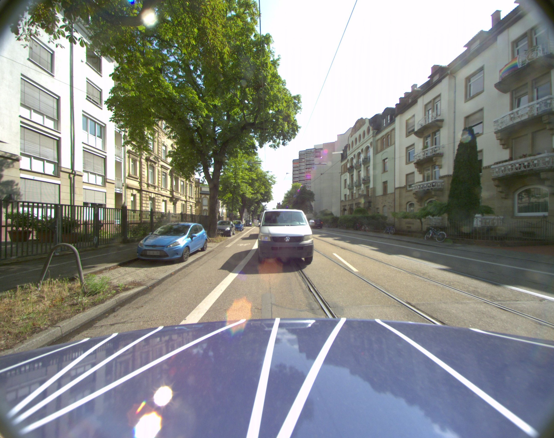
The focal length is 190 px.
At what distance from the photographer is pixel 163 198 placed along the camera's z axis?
2631cm

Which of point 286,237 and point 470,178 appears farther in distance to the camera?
point 470,178

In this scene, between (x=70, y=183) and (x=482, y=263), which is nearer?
(x=482, y=263)

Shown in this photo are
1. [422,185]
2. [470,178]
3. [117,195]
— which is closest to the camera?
[470,178]

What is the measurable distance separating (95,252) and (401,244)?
17.2 m

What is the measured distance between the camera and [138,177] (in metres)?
21.3

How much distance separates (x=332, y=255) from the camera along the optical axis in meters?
8.86

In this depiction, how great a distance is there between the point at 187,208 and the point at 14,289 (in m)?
31.7

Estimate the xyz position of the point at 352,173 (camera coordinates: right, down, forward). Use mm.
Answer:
(15313, -9766, 39929)

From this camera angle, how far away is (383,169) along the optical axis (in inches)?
1187

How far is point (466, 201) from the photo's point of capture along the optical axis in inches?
483

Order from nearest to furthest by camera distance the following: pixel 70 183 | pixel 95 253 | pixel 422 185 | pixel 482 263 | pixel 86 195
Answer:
pixel 482 263 → pixel 95 253 → pixel 70 183 → pixel 86 195 → pixel 422 185

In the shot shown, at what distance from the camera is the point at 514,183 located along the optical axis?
13.9 metres

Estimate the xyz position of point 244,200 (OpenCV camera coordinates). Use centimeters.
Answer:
(-550, -348, 3202)

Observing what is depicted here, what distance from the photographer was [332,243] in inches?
529

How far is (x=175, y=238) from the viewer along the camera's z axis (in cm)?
766

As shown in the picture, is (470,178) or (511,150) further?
(511,150)

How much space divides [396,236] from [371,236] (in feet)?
7.09

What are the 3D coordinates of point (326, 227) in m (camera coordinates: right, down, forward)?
(8.84, 1.22, 35.70)

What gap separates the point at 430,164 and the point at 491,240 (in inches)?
507

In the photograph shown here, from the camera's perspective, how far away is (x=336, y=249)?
35.1ft

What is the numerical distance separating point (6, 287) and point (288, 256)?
22.1 feet

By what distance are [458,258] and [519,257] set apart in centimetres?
272
